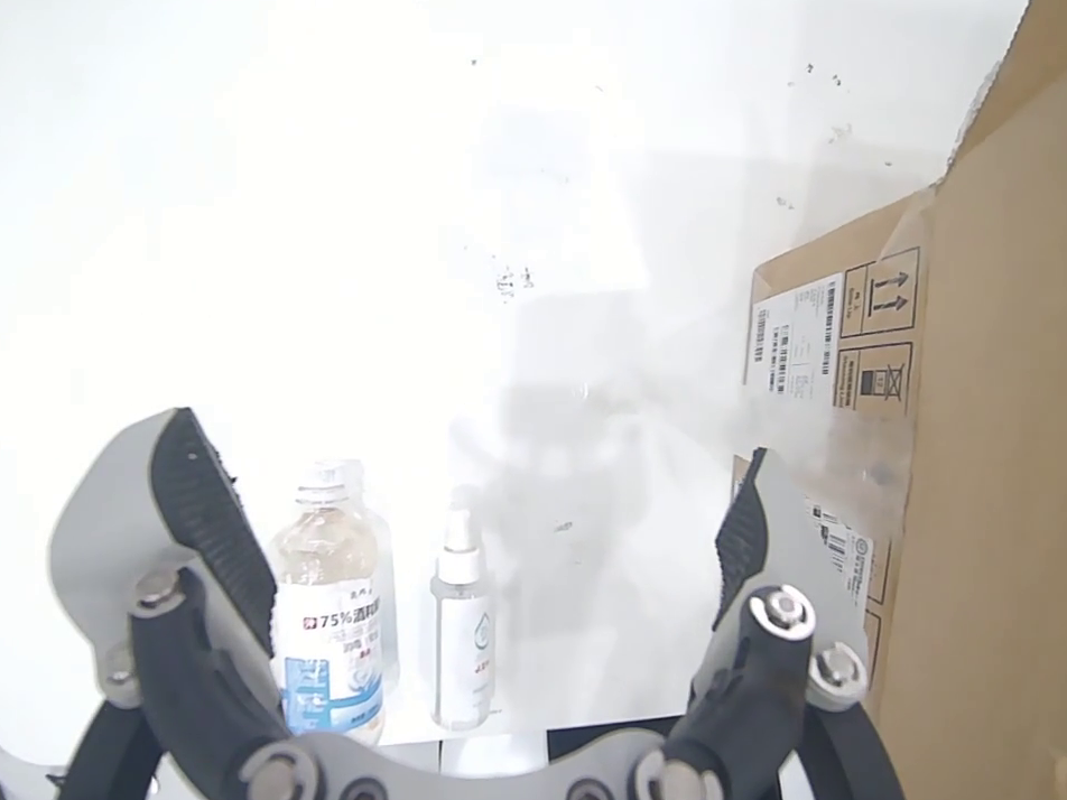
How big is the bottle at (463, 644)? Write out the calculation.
Real span ≈ 14.1 cm
Edges: (463, 508), (463, 729)
Span in pixels = 729 − 508 = 221 px
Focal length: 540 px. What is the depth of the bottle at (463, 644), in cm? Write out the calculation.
Depth = focal length × real span / span in pixels = 540 × 14.1 / 221 = 34.5 cm
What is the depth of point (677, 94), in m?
0.341
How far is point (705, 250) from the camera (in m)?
0.351
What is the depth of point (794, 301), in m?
0.294
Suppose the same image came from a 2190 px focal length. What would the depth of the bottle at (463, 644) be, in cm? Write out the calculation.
Depth = focal length × real span / span in pixels = 2190 × 14.1 / 221 = 139.7 cm
